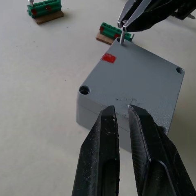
- What is the depth value of the spot at pixel x=124, y=42?
- The depth is 0.152 m.
- Please tell me whether the spot at pixel x=65, y=114 or the small metal screw seen at x=122, y=35 is farther from the camera.
- The spot at pixel x=65, y=114 is the farther one.
- The lid seen at x=139, y=77 — depth?
- The camera is 0.133 m from the lid seen at x=139, y=77.
- Estimate the distance between the camera and the spot at pixel x=20, y=95.
- Maybe 0.169 m.
- Can you tell how far the spot at pixel x=62, y=10 is from the camera?
- Its depth is about 0.248 m.
